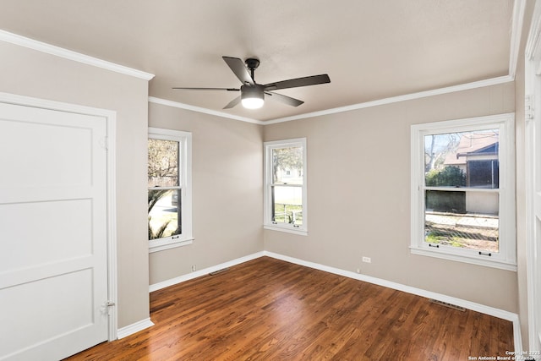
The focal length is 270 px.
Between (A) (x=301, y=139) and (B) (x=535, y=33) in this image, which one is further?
(A) (x=301, y=139)

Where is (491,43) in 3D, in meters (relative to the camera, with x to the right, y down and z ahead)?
(1.79, -1.11, 2.20)

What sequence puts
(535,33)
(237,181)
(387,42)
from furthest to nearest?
(237,181) > (387,42) > (535,33)

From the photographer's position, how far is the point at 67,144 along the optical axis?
2338 millimetres

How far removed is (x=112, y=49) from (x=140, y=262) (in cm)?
202

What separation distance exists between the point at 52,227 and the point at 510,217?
446 centimetres

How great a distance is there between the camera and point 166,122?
3867 millimetres

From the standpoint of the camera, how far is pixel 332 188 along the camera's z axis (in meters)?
4.38

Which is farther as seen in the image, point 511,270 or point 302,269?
point 302,269

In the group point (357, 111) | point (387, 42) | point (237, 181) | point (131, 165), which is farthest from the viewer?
point (237, 181)

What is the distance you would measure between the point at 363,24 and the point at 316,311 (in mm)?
2892

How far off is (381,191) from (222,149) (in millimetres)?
2601

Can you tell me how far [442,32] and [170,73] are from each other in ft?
8.07

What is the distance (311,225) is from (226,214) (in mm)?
1468

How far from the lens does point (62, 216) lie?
2.33 metres

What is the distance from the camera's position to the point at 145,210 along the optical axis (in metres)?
2.85

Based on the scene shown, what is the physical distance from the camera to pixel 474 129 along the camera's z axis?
3164 mm

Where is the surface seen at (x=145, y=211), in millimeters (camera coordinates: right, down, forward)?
(-1308, 328, 2852)

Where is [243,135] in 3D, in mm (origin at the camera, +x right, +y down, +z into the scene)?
(-487, -820, 4973)

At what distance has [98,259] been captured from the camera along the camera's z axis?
2514 mm

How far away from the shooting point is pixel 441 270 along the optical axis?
338cm

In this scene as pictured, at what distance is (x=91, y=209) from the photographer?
2479 millimetres

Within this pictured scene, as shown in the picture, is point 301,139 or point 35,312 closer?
point 35,312
